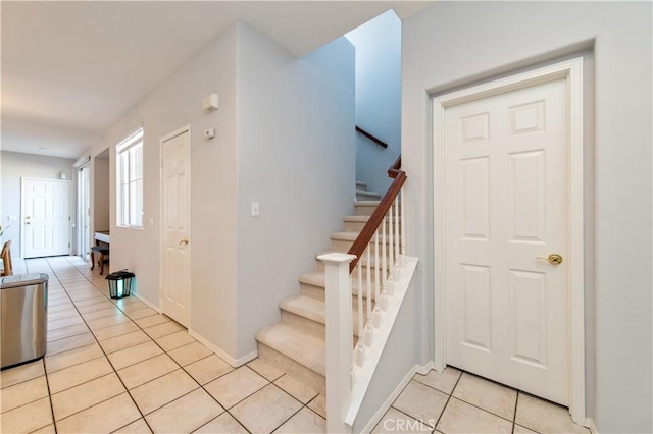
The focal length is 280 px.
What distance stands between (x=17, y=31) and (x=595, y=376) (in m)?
4.68

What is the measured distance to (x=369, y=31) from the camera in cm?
436

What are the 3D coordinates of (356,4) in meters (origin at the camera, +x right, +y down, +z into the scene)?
(0.22, -1.56, 2.02)

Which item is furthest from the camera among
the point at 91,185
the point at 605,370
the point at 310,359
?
the point at 91,185

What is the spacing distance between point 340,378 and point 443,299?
1.06m

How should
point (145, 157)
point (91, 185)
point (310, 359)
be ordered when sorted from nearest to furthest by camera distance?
point (310, 359), point (145, 157), point (91, 185)

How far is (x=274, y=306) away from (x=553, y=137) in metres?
2.35

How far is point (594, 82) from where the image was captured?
1467 mm

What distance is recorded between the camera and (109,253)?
5.00m

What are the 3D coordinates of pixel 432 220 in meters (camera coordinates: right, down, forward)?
(0.79, 0.03, 2.07)

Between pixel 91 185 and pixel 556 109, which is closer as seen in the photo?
pixel 556 109

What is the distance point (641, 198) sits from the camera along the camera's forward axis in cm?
131

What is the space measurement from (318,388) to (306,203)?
1573mm

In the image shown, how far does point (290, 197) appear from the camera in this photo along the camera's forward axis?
2564mm

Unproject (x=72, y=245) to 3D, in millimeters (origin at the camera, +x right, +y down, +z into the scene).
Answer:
(-6904, 764, 7488)

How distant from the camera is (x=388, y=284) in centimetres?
185

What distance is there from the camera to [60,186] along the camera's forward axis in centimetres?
721

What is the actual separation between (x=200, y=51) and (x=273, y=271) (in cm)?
213

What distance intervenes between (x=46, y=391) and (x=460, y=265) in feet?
9.70

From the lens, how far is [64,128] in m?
4.82

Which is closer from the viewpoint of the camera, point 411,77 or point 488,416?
point 488,416

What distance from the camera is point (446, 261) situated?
81.0 inches

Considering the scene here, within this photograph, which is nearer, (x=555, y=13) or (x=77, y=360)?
(x=555, y=13)
